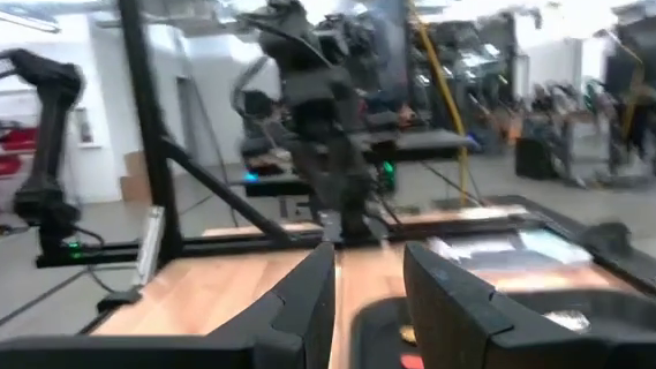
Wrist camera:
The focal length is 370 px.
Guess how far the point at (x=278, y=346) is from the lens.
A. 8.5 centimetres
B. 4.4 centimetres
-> B
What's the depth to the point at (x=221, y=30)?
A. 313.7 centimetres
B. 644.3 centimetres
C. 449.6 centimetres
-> C
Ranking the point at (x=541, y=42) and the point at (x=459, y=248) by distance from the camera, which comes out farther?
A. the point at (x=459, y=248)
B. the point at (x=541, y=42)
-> B
